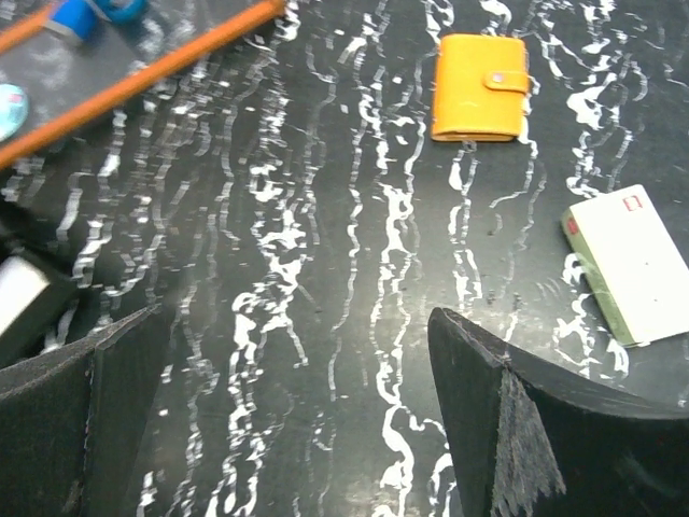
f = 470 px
**18 cm: is the orange card holder wider than that?
1. Yes
2. No**
2

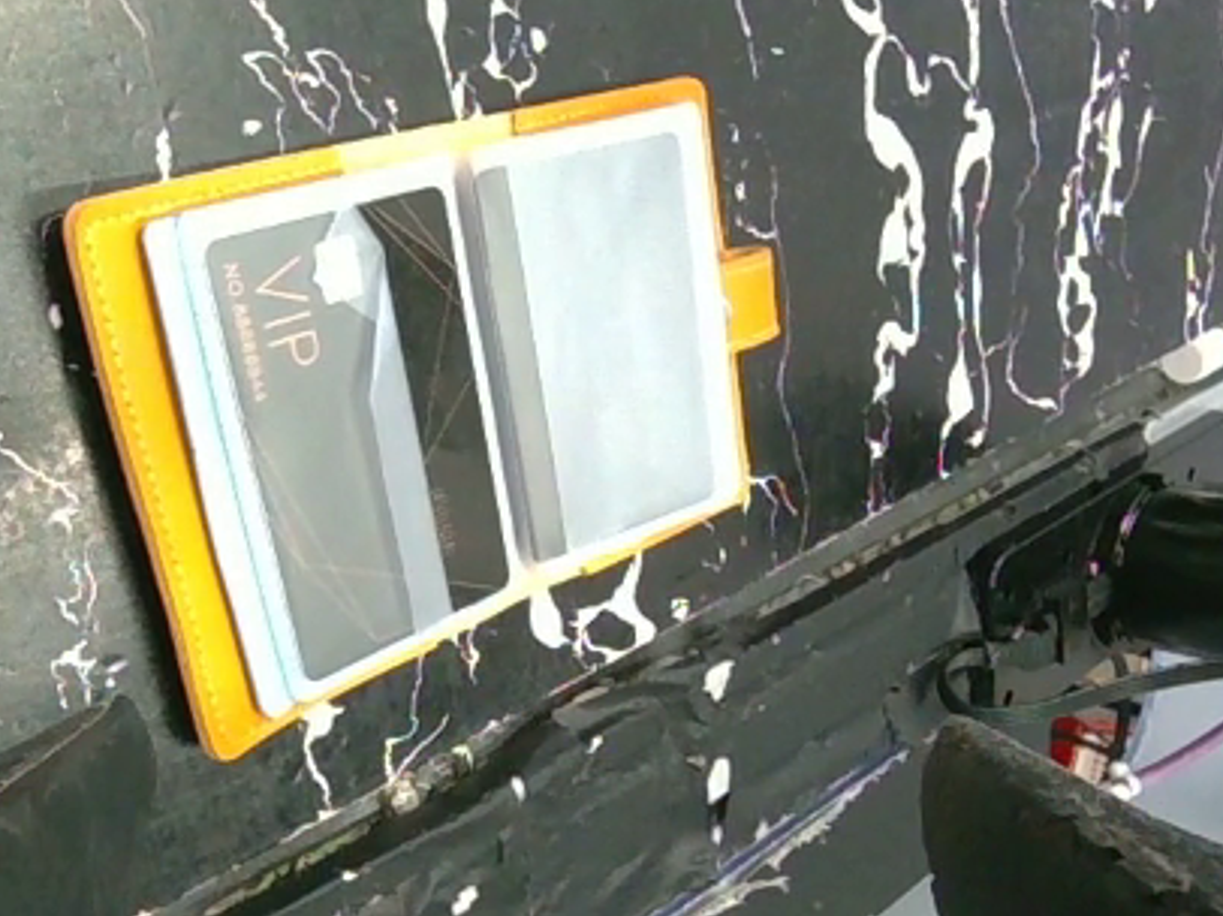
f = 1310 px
**21 cm: is the card holder seen at (423, 320) wider than that?
1. Yes
2. No**
2

